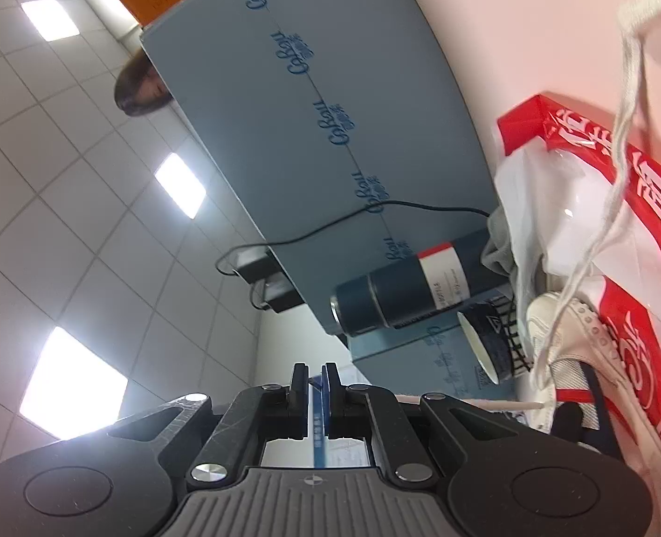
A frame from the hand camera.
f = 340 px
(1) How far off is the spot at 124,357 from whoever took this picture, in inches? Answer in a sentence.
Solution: The z-distance from the camera to the spot at 124,357 is 74.7 in.
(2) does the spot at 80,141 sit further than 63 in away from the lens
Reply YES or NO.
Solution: YES.
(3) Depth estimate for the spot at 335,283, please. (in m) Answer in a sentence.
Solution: Seen from the camera, the spot at 335,283 lies at a depth of 0.447 m.
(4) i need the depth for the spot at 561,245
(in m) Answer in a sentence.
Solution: In camera coordinates, the spot at 561,245 has a depth of 0.201 m.
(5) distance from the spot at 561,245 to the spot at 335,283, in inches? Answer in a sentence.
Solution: The spot at 561,245 and the spot at 335,283 are 11.5 in apart.
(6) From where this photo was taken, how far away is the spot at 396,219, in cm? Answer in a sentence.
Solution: In camera coordinates, the spot at 396,219 has a depth of 39.8 cm.
